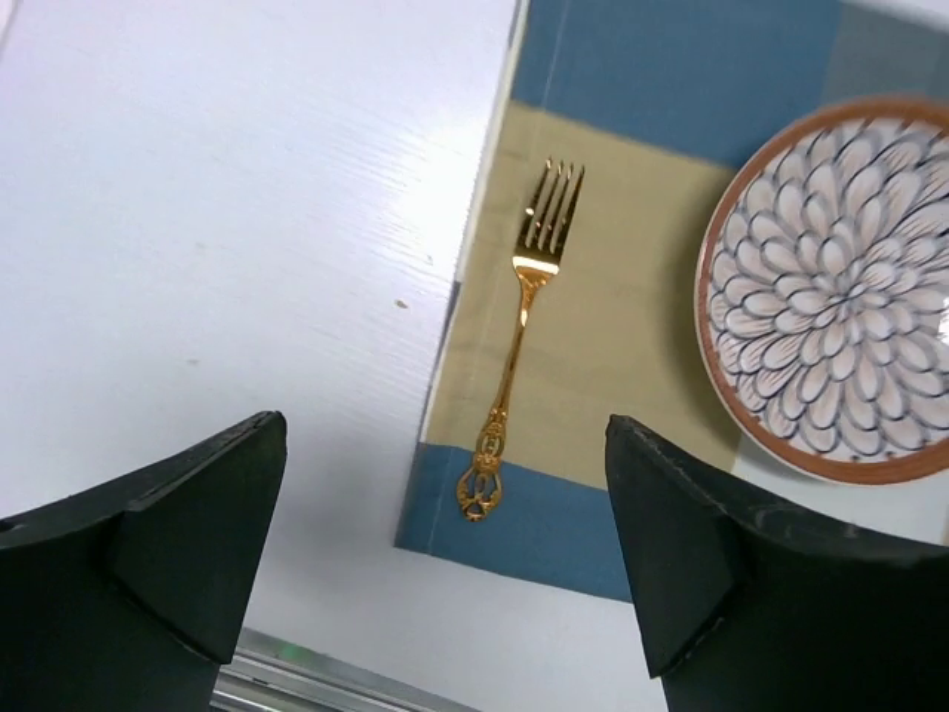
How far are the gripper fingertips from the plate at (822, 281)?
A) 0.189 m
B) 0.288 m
B) 0.288 m
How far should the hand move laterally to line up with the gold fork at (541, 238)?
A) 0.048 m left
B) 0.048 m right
B) 0.048 m right
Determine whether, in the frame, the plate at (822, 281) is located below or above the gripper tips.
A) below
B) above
B) above
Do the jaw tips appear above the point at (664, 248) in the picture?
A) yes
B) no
B) no
